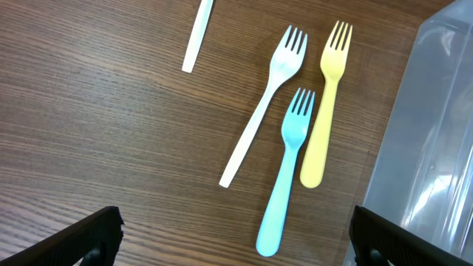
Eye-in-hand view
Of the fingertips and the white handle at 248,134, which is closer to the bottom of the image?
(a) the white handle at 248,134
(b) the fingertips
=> b
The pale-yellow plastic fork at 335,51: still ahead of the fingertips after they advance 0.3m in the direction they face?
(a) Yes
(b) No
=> b
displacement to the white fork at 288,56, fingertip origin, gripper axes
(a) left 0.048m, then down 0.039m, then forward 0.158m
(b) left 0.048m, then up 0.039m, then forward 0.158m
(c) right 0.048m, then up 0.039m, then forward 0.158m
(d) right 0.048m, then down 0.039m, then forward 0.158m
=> c
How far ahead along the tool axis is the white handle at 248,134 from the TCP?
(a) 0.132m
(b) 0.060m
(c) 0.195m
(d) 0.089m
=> a
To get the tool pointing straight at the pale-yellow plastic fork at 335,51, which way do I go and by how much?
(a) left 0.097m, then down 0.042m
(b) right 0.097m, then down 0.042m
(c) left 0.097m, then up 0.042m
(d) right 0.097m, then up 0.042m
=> d
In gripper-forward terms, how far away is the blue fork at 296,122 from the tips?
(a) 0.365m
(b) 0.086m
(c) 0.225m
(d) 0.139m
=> d
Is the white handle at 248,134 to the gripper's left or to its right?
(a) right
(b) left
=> a
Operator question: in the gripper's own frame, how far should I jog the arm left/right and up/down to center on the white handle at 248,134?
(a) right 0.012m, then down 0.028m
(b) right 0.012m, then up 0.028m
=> a
